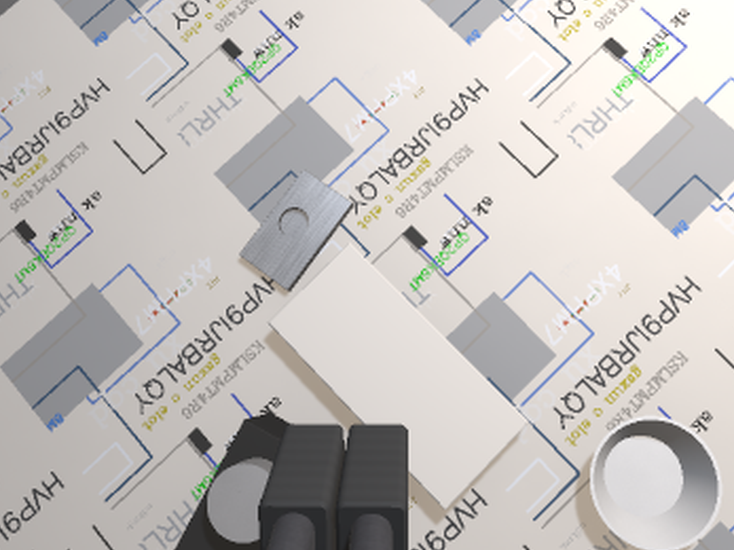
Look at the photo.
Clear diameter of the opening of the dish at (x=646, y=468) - 7 centimeters
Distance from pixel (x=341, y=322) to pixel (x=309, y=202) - 8 centimeters
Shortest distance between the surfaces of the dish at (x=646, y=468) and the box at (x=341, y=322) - 4 centimeters
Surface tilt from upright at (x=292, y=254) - 90 deg
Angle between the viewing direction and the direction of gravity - 10 deg
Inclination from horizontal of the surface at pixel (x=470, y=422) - 0 deg
